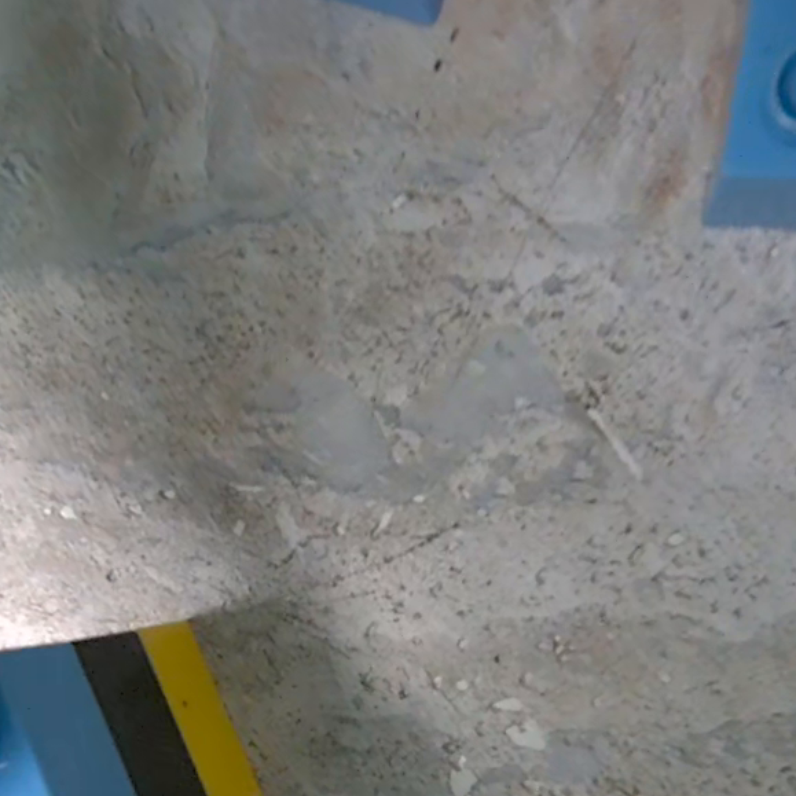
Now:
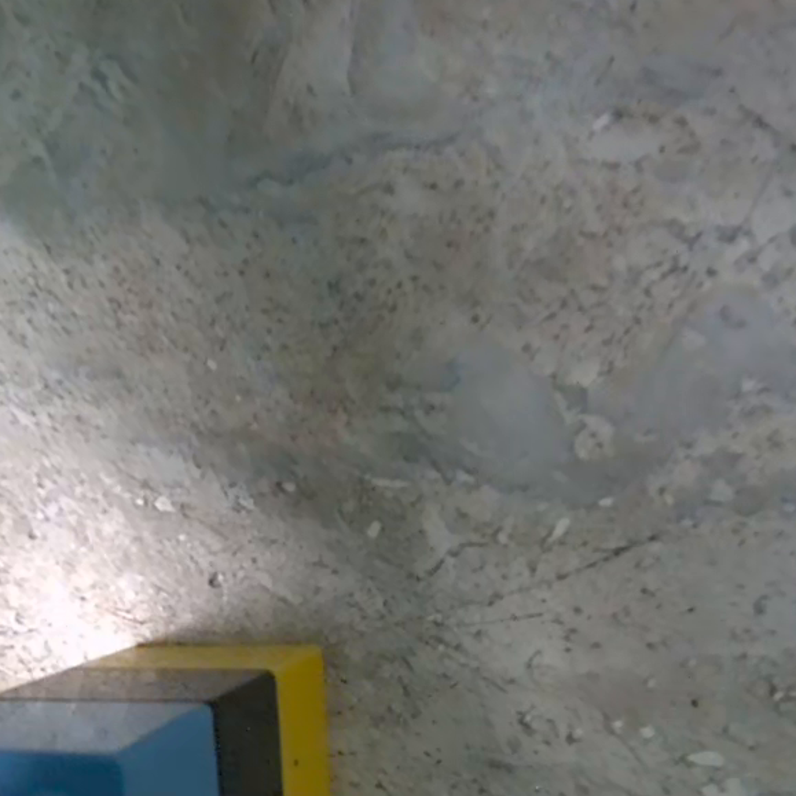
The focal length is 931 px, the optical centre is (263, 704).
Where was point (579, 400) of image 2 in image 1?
[394, 417]
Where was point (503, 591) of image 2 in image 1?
[343, 574]
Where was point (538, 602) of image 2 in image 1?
[371, 582]
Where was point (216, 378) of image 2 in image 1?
[108, 406]
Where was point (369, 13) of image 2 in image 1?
[218, 119]
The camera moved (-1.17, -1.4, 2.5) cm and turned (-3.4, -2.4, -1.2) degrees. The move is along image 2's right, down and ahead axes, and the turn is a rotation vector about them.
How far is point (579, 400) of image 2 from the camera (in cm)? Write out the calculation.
Same point in image 1: (394, 417)
Lens distortion: small, but non-square pixels can throw off triangulation
Depth ≈ 11.3 cm
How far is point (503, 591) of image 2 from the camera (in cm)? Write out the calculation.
Same point in image 1: (343, 574)
Lens distortion: small, but non-square pixels can throw off triangulation
Depth ≈ 12.1 cm
